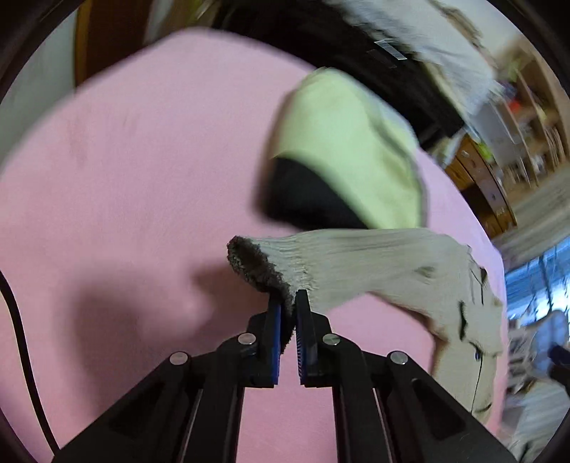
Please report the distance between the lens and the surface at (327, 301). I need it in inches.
8.1 inches
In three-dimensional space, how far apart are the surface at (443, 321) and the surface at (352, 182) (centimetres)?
28.9 centimetres
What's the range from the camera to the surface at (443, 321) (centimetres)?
28.6 centimetres
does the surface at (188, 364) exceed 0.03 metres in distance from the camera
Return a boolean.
True
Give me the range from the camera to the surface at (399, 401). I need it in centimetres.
4.4 centimetres
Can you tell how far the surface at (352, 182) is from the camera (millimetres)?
224 millimetres
